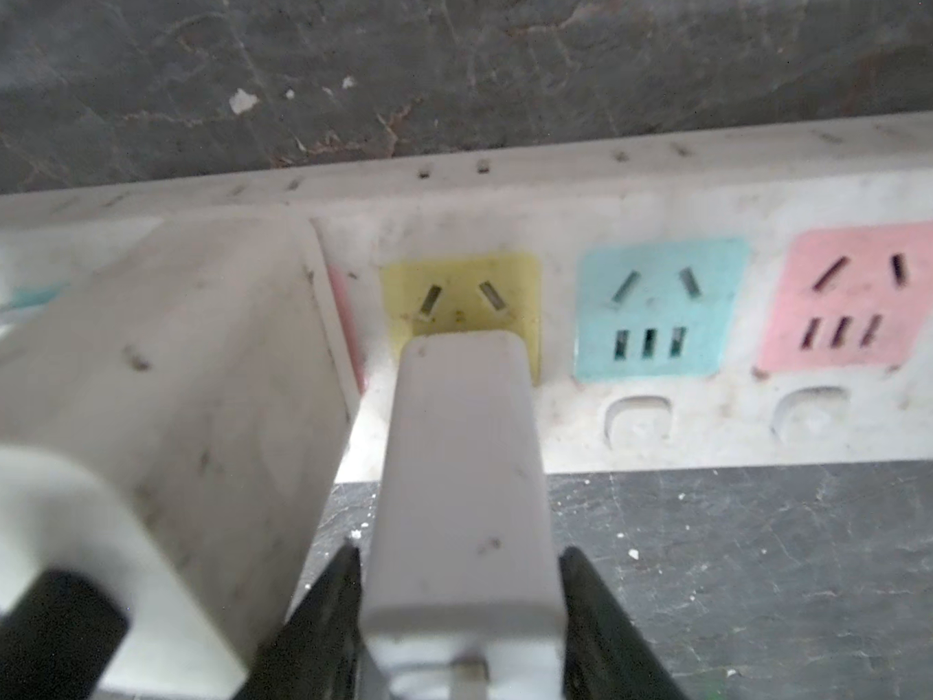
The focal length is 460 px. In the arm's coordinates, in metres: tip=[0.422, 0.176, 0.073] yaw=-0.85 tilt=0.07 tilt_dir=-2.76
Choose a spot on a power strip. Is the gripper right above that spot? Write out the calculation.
Power strip: at (921, 189)
Where the gripper would land: (472, 372)
Offset right in the image ≈ 0.084 m
Offset up in the image ≈ 0.065 m
Image right, in the arm's axes = (cos(yaw), sin(yaw)) = (cos(-0.85), sin(-0.85)) = (0.660, -0.751)
Image up, in the arm's axes = (-sin(yaw), cos(yaw)) = (0.751, 0.660)
Move = offset right · image right + offset up · image up = 0.084 · (0.660, -0.751) + 0.065 · (0.751, 0.660) = (0.104, -0.020) m
Target = tip + move = (0.422, 0.176) + (0.104, -0.020) = (0.526, 0.156) m
Length of the move = √(0.104² + (-0.020)²) = 0.106 m
Lined up (within 0.02 m)? 0.106 ≥ 0.02, so no
